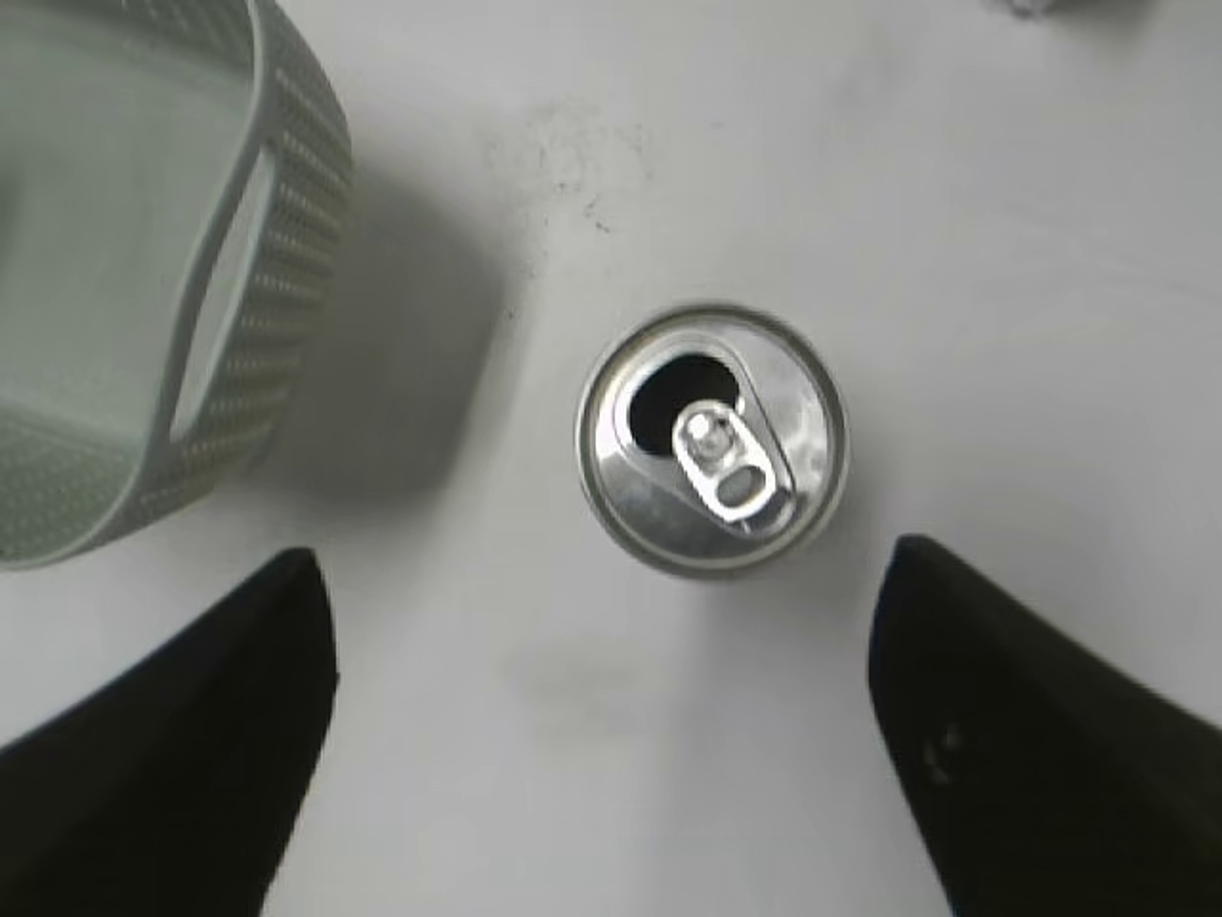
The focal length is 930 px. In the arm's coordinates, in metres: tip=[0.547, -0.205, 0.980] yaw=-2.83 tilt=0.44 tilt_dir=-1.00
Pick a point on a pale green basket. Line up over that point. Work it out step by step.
Pale green basket: at (176, 151)
Where the gripper would land: (631, 568)
Gap right in the image ≈ -0.151 m
Gap up in the image ≈ 0.111 m
Image right, in the arm's axes = (cos(yaw), sin(yaw)) = (cos(-2.83), sin(-2.83)) = (-0.952, -0.307)
Image up, in the arm's axes = (-sin(yaw), cos(yaw)) = (0.307, -0.952)
Move = gap right × image right + gap up × image up = -0.151 × (-0.952, -0.307) + 0.111 × (0.307, -0.952) = (0.178, -0.059) m
New position = tip + move = (0.547, -0.205) + (0.178, -0.059) = (0.725, -0.264) m
Length of the move = √(0.178² + (-0.059)²) = 0.188 m
Lined up before moving (within 0.02 m)? 0.188 ≥ 0.02, so no
